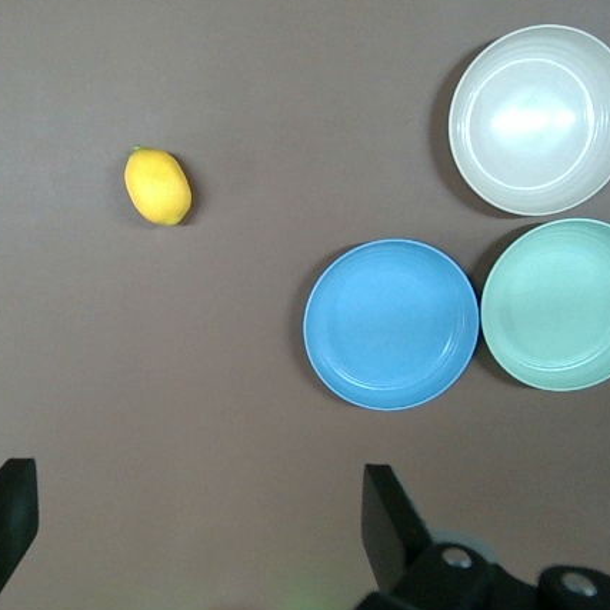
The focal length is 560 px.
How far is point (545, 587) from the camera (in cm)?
9.6
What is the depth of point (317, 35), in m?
0.60
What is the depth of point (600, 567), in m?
0.69
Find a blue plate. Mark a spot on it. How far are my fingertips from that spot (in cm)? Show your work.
Where the fingertips would meet: pixel (201, 491), depth ≈ 16.4 cm
Blue plate: pixel (392, 312), depth ≈ 64.0 cm
Ahead = object depth − fingertip depth = 64.0 − 16.4 = 47.6 cm
Right of the fingertips ≈ 19.1 cm
Down from the fingertips ≈ -2.7 cm
Straight-line distance = √(ahead² + right² + down²) = √(47.6² + 19.1² + (-2.7)²) = 51.4 cm
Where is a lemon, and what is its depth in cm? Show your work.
Pixel: (153, 175)
Opposite edges: (138, 148), (176, 223)
Size in pixels = √((176 − 138)² + (223 − 148)²) = 84 px
Actual size ≈ 8.8 cm
Distance = focal length × actual size ÷ size in pixels = 560 × 8.8 ÷ 84 = 58.7 cm
